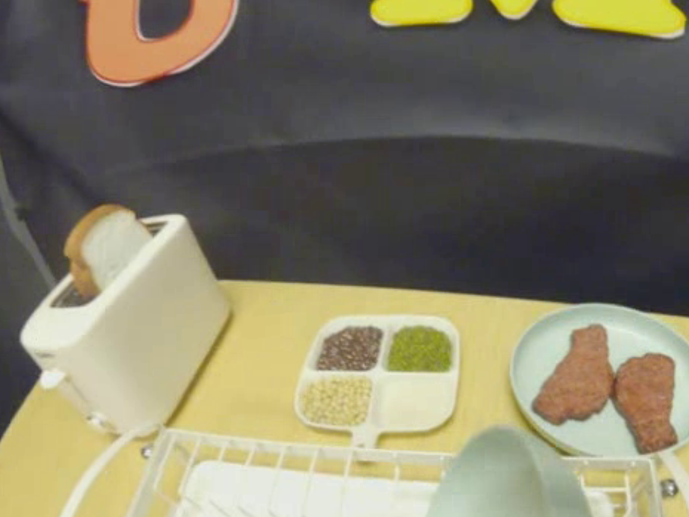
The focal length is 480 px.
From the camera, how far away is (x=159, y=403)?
458mm

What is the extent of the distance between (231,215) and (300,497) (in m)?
0.492

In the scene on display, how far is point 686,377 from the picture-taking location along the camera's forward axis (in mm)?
376

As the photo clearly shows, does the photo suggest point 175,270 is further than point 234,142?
No

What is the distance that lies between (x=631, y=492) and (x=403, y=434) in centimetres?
21.1

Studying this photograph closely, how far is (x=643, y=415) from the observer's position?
0.342 meters

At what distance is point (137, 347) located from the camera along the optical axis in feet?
1.431

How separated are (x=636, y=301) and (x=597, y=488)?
397mm

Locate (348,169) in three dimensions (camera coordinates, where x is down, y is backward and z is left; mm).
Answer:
(-135, -628, 0)

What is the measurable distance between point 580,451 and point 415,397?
0.166m

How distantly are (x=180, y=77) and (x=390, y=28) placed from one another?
0.969 ft

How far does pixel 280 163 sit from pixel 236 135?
0.274ft

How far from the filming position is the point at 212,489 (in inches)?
14.95

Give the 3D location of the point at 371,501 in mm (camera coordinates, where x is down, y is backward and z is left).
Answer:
(221, -340, -12)

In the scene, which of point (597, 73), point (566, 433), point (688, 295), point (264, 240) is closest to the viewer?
point (566, 433)

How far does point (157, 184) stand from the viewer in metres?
0.721

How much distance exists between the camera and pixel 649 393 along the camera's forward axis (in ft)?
1.187

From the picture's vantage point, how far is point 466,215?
0.614 m

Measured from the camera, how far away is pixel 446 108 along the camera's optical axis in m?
0.540

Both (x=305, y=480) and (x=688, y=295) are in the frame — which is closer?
(x=305, y=480)

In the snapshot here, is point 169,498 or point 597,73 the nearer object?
point 169,498

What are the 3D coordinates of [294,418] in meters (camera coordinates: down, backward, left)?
(0.175, -0.448, 0.056)

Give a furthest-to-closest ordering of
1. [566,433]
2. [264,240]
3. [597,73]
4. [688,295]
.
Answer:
[264,240] → [688,295] → [597,73] → [566,433]
